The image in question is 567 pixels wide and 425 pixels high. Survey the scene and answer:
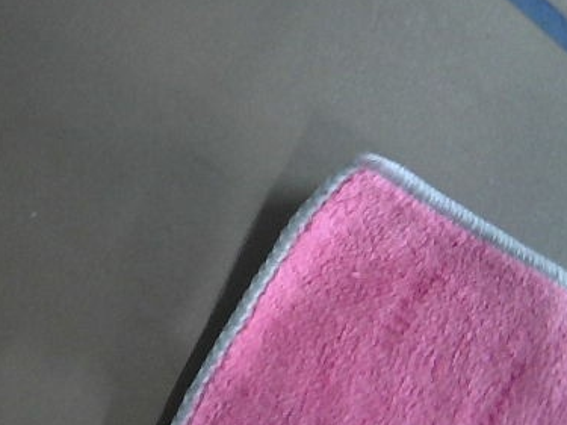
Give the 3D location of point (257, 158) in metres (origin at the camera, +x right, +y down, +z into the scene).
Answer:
(-0.008, -0.017, 0.223)

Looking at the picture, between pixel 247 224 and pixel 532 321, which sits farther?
pixel 532 321

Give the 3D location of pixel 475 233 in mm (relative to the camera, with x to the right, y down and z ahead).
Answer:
(65, 7, 248)

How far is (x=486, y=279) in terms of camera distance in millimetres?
248

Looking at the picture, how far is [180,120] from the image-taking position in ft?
0.703

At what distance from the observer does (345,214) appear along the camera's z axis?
0.756ft

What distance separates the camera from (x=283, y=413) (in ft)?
0.719

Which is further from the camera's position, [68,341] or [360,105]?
[360,105]

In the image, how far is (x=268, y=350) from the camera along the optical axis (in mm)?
220

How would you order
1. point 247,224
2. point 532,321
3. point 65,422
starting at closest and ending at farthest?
point 65,422
point 247,224
point 532,321

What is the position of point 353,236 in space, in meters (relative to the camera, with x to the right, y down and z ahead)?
(0.022, 0.008, 0.231)

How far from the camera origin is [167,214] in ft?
0.695

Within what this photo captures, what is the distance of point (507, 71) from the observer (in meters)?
0.258

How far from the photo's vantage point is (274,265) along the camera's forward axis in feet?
0.724

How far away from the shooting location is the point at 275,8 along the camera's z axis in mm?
227

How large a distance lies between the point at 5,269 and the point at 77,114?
0.050 metres

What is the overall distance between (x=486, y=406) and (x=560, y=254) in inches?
2.41

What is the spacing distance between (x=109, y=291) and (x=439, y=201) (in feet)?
0.373

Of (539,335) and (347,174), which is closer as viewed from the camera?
(347,174)

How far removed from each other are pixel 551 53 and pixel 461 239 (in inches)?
3.05

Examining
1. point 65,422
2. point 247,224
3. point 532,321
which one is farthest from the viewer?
point 532,321

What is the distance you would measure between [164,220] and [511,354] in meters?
0.130

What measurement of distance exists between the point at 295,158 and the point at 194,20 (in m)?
0.053
